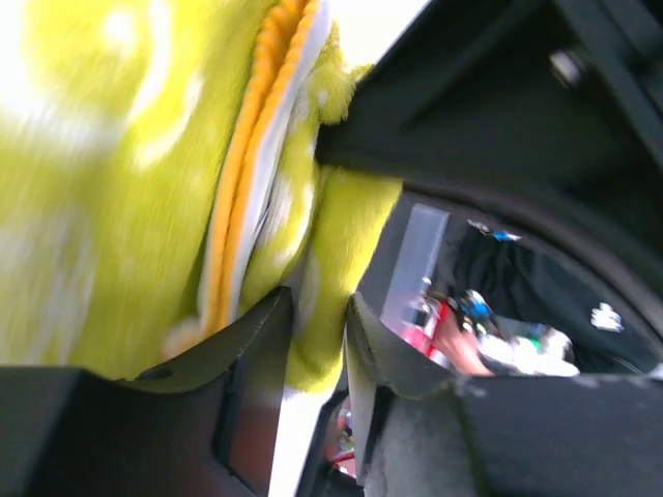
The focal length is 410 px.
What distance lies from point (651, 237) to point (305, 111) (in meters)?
0.089

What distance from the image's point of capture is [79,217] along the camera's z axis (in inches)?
3.31

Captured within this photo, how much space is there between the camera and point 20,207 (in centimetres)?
7.2

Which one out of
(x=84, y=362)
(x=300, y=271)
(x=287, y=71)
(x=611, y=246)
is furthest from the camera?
(x=300, y=271)

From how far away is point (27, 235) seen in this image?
75 mm

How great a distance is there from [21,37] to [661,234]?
11.5cm

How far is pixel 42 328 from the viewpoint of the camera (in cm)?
8.4

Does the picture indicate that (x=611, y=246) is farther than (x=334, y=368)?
No

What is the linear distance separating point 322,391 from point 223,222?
7.5cm

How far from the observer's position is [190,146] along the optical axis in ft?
0.332

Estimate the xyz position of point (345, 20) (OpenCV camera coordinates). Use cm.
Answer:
(0.7, -9.4, 16.4)

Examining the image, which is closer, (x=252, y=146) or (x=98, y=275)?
(x=98, y=275)

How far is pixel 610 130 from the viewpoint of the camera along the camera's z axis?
79 mm

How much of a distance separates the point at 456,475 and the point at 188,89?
3.90 inches

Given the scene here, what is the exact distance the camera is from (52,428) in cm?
3.1

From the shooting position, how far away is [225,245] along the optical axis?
0.117 metres

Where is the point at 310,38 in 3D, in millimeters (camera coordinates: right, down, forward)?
(-6, -63, 118)
